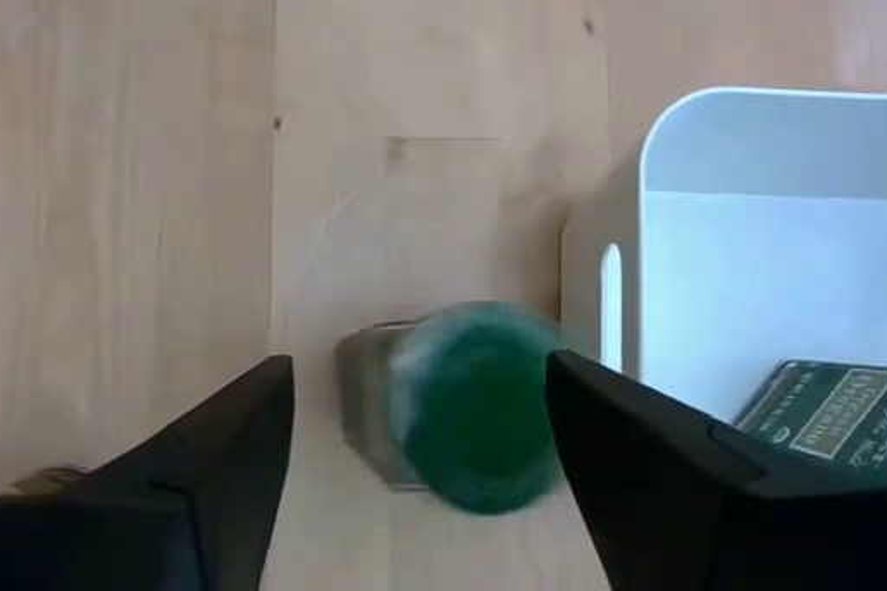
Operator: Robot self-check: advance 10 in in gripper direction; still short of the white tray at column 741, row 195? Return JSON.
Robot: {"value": false}
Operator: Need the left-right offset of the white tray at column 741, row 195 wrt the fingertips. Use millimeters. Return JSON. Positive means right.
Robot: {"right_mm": 143}
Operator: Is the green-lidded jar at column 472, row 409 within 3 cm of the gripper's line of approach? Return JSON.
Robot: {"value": true}
